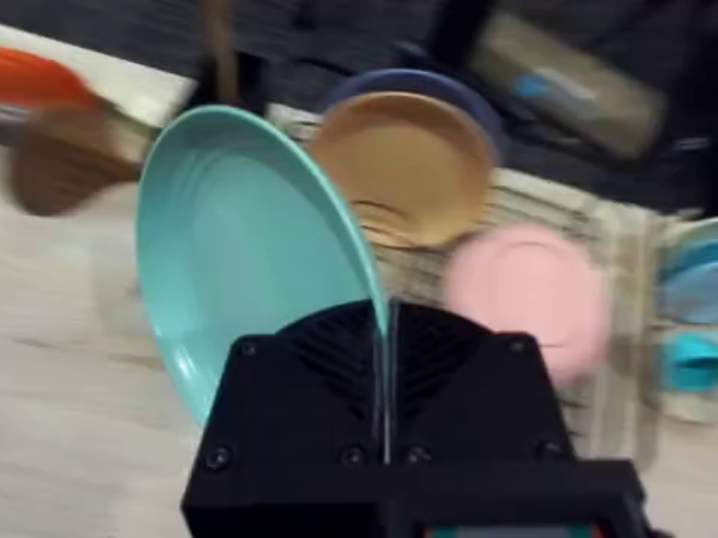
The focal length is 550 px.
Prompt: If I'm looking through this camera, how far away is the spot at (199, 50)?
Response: The spot at (199, 50) lies at roughly 1.913 meters from the camera.

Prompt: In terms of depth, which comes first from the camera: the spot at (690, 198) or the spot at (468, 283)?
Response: Between the spot at (690, 198) and the spot at (468, 283), the one that comes first in depth is the spot at (468, 283).

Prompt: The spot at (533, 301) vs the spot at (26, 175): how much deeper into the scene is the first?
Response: The extra depth of the spot at (533, 301) over the spot at (26, 175) is 0.207 meters.

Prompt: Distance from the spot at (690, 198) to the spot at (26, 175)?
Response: Taking depth into account, the spot at (26, 175) and the spot at (690, 198) are 2.281 meters apart.

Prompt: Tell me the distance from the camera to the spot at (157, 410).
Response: The spot at (157, 410) lies at roughly 0.466 meters from the camera.

